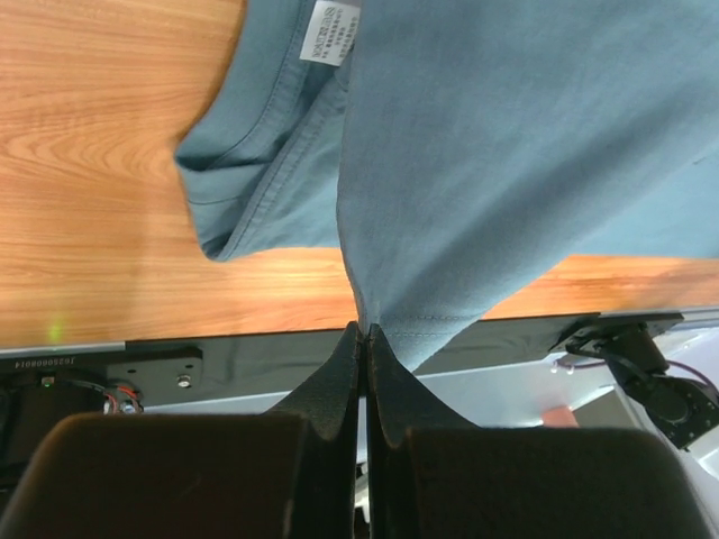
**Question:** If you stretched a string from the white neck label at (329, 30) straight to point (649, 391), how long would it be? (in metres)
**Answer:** 0.532 metres

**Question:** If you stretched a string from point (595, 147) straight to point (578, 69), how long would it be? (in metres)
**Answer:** 0.044 metres

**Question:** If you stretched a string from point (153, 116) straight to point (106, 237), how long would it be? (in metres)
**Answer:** 0.082 metres

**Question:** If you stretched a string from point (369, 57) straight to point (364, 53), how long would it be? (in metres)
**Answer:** 0.002 metres

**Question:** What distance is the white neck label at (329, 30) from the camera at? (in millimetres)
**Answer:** 154 millimetres

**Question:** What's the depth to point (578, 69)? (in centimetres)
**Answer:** 18.7 centimetres

